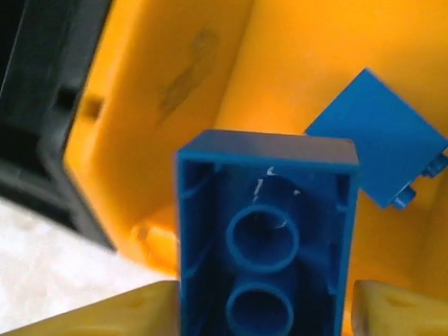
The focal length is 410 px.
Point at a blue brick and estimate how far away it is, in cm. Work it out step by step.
Position in the image: (265, 267)
Endpoints: (179, 252), (348, 268)
Span in pixels = √((348 - 179)² + (268 - 252)²) = 170 px
True span ≈ 3.2 cm
Depth = focal length · true span / span in pixels = 410 · 3.2 / 170 = 7.7 cm
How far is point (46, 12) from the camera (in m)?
0.211
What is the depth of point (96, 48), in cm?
11.5
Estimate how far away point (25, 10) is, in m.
0.214
